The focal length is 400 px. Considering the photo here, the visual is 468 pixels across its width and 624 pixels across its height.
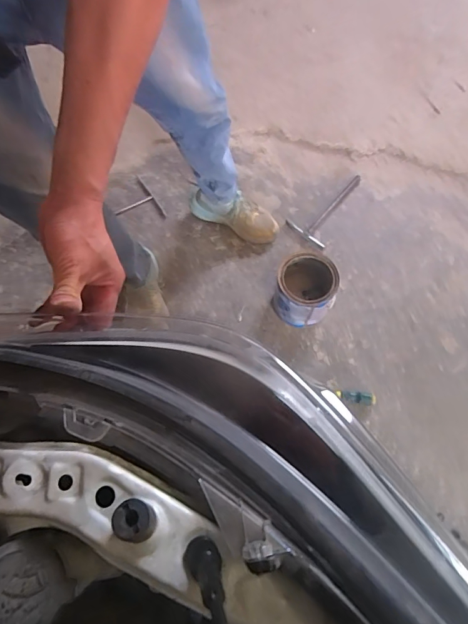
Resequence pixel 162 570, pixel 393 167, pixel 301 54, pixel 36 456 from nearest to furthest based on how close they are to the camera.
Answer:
1. pixel 162 570
2. pixel 36 456
3. pixel 393 167
4. pixel 301 54

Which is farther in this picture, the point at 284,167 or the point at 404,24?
the point at 404,24

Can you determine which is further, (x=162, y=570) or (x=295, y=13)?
(x=295, y=13)

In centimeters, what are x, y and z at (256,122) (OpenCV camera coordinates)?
(8.5, -70.5, 149.2)

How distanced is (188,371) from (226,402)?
39 mm

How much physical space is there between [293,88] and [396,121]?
16.66 inches

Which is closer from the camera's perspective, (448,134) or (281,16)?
(448,134)

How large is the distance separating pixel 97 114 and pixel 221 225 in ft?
3.05

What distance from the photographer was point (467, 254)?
1.25 meters

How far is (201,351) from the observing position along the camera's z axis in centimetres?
33.0

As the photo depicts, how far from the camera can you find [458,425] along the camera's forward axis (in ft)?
3.40

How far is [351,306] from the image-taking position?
117.7 centimetres

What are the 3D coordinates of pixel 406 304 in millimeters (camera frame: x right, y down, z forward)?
(507, -23, 1183)

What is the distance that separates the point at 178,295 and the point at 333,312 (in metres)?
0.45

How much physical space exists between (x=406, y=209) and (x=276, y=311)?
594 millimetres

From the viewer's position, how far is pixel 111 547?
0.24 metres

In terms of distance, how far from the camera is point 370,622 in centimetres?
20.8

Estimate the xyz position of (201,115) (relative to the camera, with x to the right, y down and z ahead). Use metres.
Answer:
(-0.064, -0.381, 0.779)

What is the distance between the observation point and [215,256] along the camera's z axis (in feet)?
4.11

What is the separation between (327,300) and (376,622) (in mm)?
845

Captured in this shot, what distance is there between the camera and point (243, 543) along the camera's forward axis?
23.2 cm

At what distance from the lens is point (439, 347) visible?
112.8cm

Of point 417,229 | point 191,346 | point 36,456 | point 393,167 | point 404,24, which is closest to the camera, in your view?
point 36,456
